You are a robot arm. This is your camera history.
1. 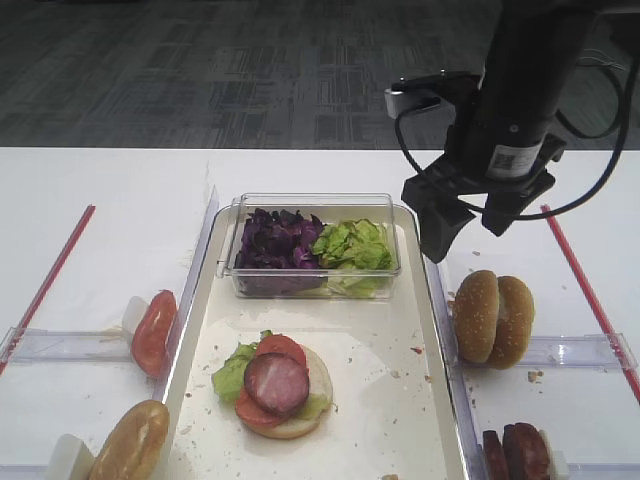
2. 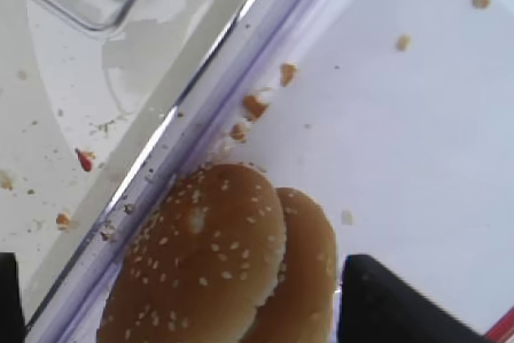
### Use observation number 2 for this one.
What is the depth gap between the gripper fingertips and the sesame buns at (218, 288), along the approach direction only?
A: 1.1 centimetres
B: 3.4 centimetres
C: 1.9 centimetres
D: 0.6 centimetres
B

